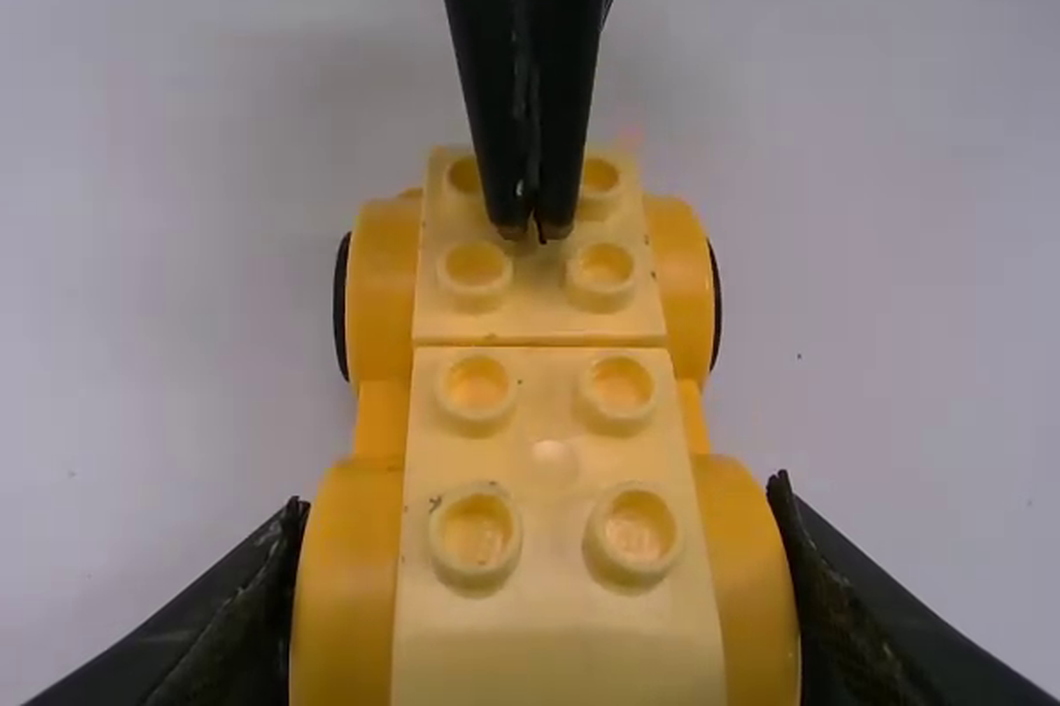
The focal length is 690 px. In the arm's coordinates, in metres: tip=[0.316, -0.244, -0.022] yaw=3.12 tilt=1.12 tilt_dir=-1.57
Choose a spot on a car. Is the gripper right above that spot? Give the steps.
Car: pixel (551, 445)
Going straight down, the gripper lands at: (517, 540)
Gap right in the image ≈ 0.005 m
Gap up in the image ≈ 0.003 m
Image right, in the arm's axes = (cos(yaw), sin(yaw)) = (cos(3.12), sin(3.12)) = (-1.000, 0.022)
Image up, in the arm's axes = (-sin(yaw), cos(yaw)) = (-0.022, -1.000)
Move = gap right * image right + gap up * image up = 0.005 * (-1.000, 0.022) + 0.003 * (-0.022, -1.000) = (-0.005, -0.003) m
Target = tip + move = (0.316, -0.244) + (-0.005, -0.003) = (0.311, -0.247) m
Distance to move = sqrt((-0.005)^2 + (-0.003)^2) = 0.006 m
Lined up (within 0.02 m)? 0.006 < 0.02, so yes
